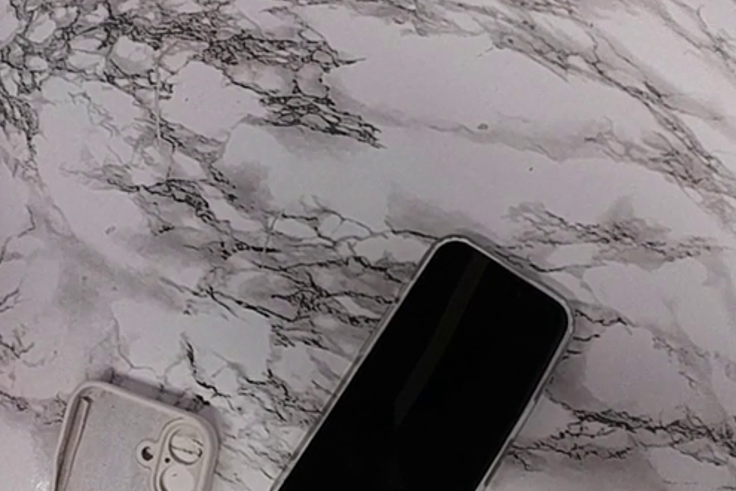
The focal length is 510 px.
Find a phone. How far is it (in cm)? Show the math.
Pixel: (417, 427)
Edge pixels: (354, 369), (497, 461)
Apparent size = √((497 − 354)² + (461 − 369)²) = 170 px
True size ≈ 7.2 cm
Depth = focal length × true size / apparent size = 510 × 7.2 / 170 = 21.6 cm
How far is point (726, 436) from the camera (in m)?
0.223
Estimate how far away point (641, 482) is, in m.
0.215
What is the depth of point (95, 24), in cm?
26.8
